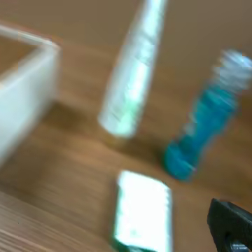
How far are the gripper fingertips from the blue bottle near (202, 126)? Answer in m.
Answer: Around 0.213 m.
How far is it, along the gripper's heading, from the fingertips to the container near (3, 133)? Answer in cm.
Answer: Around 16.9 cm.
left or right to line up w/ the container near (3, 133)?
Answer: Left.
